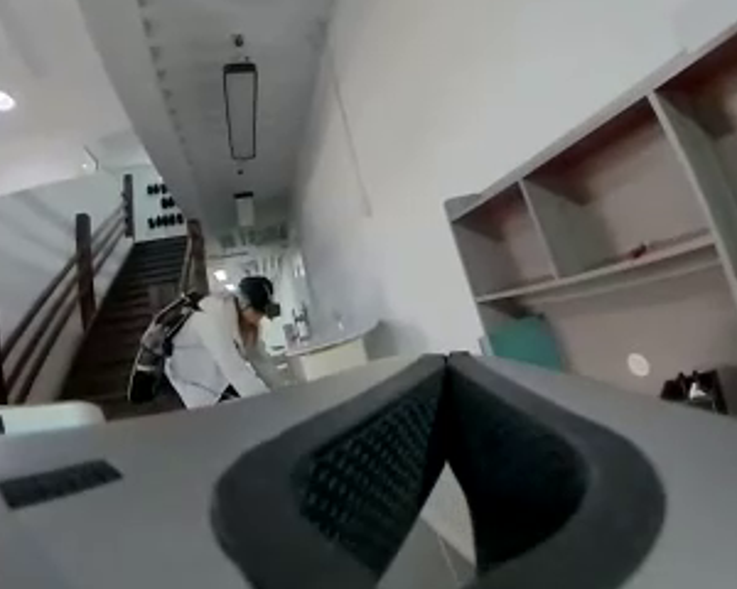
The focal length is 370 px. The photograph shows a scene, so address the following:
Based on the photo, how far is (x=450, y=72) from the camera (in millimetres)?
936

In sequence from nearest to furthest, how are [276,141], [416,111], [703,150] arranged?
[703,150]
[416,111]
[276,141]

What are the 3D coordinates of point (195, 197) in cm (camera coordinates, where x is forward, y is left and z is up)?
(407.2, 199.7, 99.9)

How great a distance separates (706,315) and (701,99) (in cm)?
36.0

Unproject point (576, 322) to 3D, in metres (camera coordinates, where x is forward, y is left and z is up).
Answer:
(0.780, -0.462, -0.086)

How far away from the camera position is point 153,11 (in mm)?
1599

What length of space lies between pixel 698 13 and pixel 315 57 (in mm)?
2542

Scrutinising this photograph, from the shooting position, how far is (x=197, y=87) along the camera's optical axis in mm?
2357

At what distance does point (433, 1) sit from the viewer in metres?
0.896

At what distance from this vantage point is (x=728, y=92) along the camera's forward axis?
0.314 metres

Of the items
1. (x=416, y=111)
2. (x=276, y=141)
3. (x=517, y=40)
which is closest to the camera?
(x=517, y=40)

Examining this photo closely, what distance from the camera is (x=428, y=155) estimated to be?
47.17 inches

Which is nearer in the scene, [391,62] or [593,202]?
[593,202]

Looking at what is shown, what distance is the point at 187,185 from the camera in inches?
145.99

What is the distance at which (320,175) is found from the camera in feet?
9.291

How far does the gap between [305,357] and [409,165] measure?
3.116 ft

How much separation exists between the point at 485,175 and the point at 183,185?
3591 millimetres

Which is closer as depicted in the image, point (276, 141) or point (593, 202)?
point (593, 202)

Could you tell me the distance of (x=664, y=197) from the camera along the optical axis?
48.2 cm

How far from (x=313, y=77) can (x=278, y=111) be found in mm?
510

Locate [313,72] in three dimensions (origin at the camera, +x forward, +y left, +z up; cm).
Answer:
(245.6, 47.6, 161.4)

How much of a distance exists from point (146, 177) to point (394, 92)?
19.751ft

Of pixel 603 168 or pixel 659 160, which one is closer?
pixel 659 160
